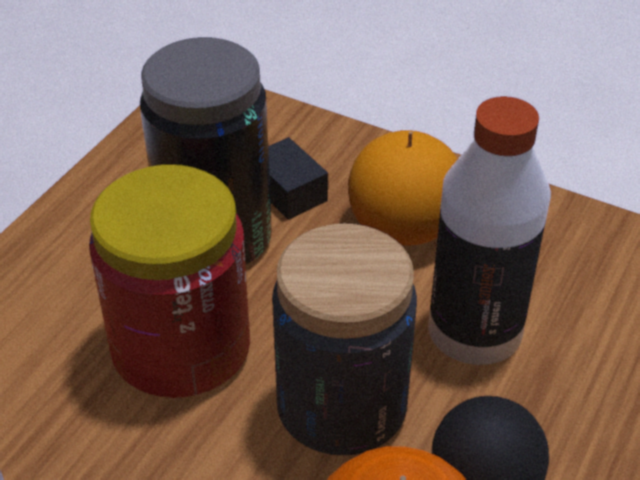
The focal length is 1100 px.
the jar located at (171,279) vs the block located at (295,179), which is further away The block
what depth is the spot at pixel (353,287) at 50.4 cm
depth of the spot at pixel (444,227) 56.0 cm
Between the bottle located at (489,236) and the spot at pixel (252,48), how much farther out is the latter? 28.8 cm
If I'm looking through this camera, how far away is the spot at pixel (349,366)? 50.9 cm
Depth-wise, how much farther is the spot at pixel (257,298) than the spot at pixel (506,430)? 13.6 cm
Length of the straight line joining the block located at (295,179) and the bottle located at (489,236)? 17.8 cm
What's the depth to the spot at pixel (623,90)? 79.1 cm
